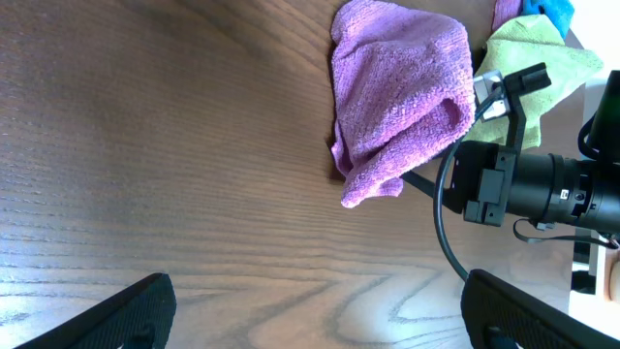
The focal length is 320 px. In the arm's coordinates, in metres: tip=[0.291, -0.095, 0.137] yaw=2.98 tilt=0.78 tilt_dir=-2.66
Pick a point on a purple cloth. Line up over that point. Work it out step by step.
Purple cloth: at (401, 61)
Going straight down, the gripper lands at: (173, 220)
Gap right in the picture: about 0.144 m
Gap up in the picture: about 0.119 m
Picture right, in the arm's axes = (cos(yaw), sin(yaw)) = (cos(2.98), sin(2.98)) = (-0.987, 0.161)
Picture up, in the arm's axes = (-sin(yaw), cos(yaw)) = (-0.161, -0.987)
Move = gap right * picture right + gap up * picture up = 0.144 * (-0.987, 0.161) + 0.119 * (-0.161, -0.987) = (-0.161, -0.094) m
Goal = tip + move = (0.291, -0.095) + (-0.161, -0.094) = (0.130, -0.189) m
Distance to move = sqrt((-0.161)^2 + (-0.094)^2) = 0.186 m
Lined up to begin with (within 0.02 m)? 0.186 >= 0.02, so no
